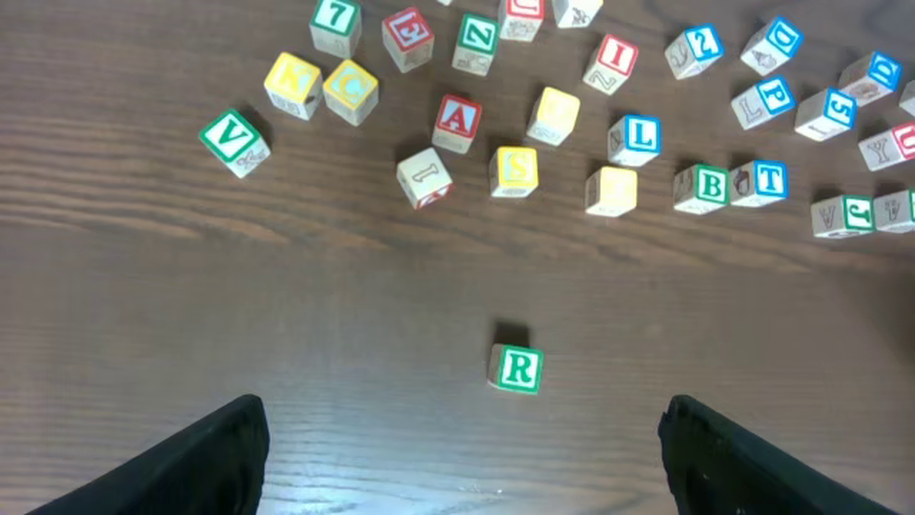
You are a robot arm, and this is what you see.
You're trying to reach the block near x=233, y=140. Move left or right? left
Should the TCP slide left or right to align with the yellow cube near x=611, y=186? right
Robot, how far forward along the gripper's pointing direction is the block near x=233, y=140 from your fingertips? 247mm
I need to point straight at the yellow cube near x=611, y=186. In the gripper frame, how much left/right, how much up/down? right 115mm, down 35mm
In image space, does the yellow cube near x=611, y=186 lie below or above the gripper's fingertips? above
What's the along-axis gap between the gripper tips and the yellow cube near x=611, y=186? 273mm
